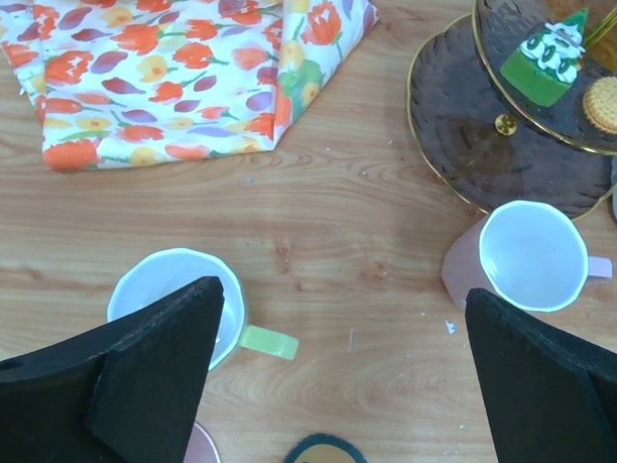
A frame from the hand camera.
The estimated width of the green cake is 1.7 inches.
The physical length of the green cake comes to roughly 2.6 inches.
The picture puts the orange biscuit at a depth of 13.3 inches.
